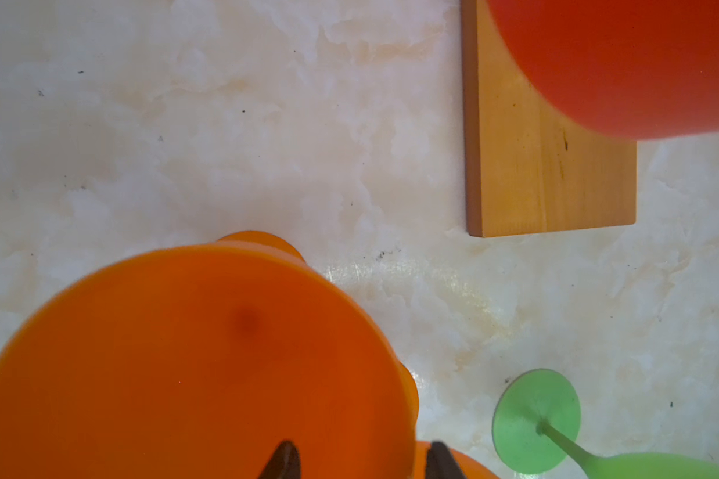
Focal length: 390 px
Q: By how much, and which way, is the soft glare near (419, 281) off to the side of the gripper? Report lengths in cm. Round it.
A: 4 centimetres to the right.
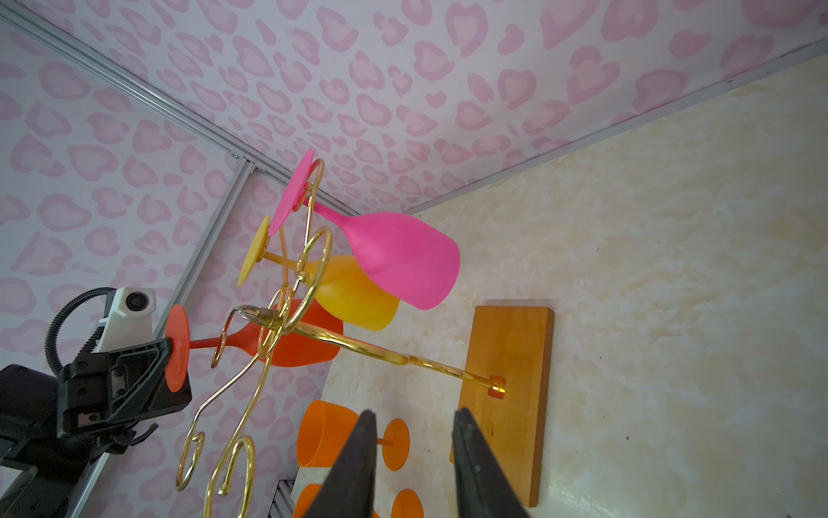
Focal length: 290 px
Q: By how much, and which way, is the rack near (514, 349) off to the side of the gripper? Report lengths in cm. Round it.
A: 14 centimetres to the right.
